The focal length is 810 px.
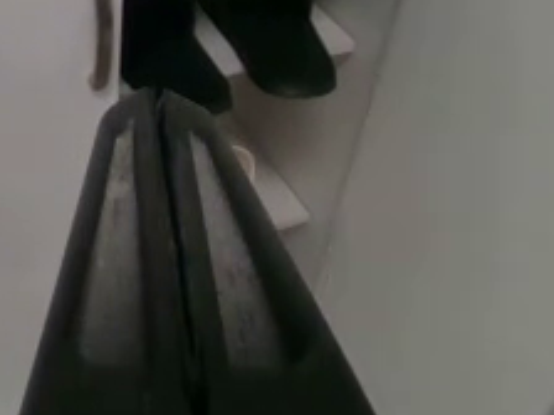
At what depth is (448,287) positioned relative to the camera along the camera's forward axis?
708 millimetres

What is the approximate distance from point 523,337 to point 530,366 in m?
0.022

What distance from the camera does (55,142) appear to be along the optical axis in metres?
0.537

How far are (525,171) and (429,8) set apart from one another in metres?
0.137

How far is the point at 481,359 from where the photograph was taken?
702 millimetres

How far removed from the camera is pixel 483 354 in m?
0.696

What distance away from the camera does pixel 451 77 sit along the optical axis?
63.5 cm

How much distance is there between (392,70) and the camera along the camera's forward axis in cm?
68.6

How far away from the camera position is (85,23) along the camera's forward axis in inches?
19.11

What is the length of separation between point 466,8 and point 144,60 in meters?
0.235

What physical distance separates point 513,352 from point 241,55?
12.07 inches

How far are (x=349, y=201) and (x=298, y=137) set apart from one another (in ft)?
0.329

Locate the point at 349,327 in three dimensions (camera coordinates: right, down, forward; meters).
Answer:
(0.067, 0.117, 0.847)

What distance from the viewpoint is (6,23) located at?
17.90 inches

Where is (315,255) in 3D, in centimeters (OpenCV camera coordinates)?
(3.5, 4.8, 87.1)

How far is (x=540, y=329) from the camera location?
63.5 cm

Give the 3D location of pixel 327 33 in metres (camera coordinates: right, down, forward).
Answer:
(0.043, -0.155, 0.738)

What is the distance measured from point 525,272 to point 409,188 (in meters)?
0.123
